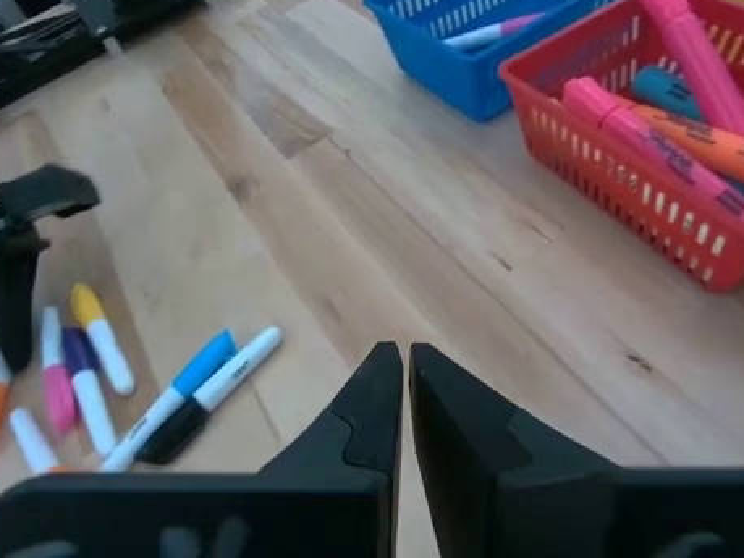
My fingers vs the blue marker at (215, 353): how far apart, left to right?
Answer: Left by 7.9 cm
What's the camera's distance to the blue marker at (215, 353)?
Answer: 26.3 cm
